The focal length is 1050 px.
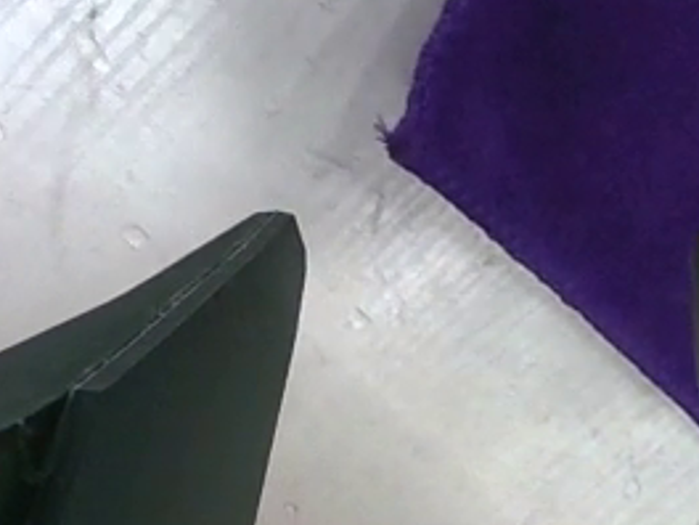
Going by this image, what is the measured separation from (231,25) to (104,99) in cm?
2.6

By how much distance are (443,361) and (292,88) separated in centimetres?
6.3

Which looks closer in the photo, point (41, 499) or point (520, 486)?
point (41, 499)

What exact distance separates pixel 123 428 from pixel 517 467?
0.140 meters

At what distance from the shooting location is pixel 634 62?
177 mm

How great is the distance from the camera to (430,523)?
0.748 ft

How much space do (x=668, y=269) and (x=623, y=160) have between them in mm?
25

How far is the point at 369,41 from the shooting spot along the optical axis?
0.584 ft

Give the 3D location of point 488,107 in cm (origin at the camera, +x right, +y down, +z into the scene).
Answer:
(2.4, -2.7, 17.9)

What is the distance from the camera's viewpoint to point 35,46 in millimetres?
180

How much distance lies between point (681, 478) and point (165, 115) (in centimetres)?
13.0

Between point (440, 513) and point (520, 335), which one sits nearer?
point (520, 335)

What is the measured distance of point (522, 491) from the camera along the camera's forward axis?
0.224 m

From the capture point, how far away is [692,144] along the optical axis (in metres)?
0.184

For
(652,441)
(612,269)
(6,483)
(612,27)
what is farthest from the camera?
(652,441)

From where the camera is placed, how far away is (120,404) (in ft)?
0.308

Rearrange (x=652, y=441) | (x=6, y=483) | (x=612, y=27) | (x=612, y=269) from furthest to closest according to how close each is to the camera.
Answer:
(x=652, y=441) > (x=612, y=269) > (x=612, y=27) > (x=6, y=483)

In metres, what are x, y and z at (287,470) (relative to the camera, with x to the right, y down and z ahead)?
(-0.012, 0.041, 0.222)

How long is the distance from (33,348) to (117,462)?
1.6 centimetres

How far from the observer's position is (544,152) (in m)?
0.185

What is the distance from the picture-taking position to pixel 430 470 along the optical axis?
8.71 inches

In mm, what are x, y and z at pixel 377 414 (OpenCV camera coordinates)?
(6, 30, 215)

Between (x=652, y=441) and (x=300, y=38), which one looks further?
(x=652, y=441)
